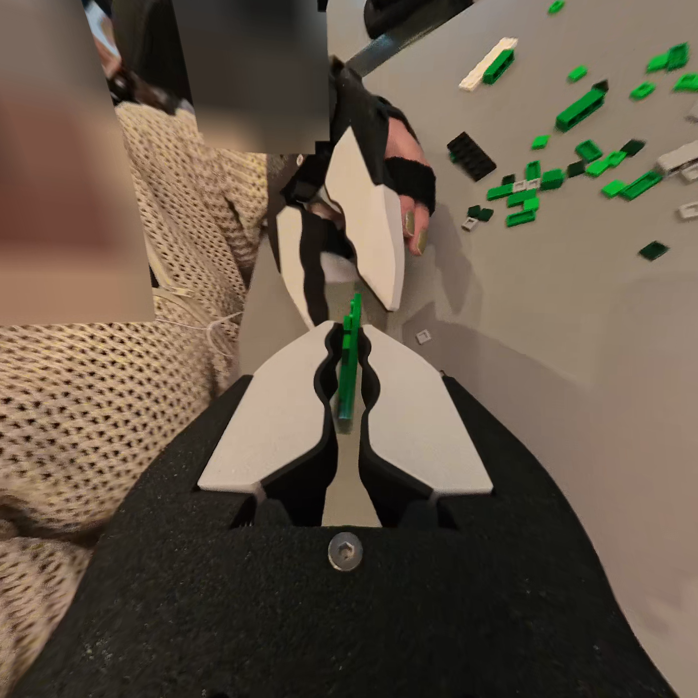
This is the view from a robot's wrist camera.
Who's farther from the camera here, the spot at pixel (x=662, y=510) or the spot at pixel (x=439, y=110)?
=> I'd go with the spot at pixel (x=439, y=110).
Tell me the distance from the camera to the spot at pixel (x=561, y=49). In inches, please. Round it.
=> Roughly 9 inches from the viewpoint.
Distance of the spot at pixel (x=541, y=111) from the lens in inches? Round it.
=> Looks like 8 inches.
I need to know which is nearer the camera, the spot at pixel (x=335, y=563) or the spot at pixel (x=462, y=331).
=> The spot at pixel (x=335, y=563) is in front.
What is the distance between the camera and the spot at pixel (x=224, y=331) in inches? Round it.
=> About 13 inches.
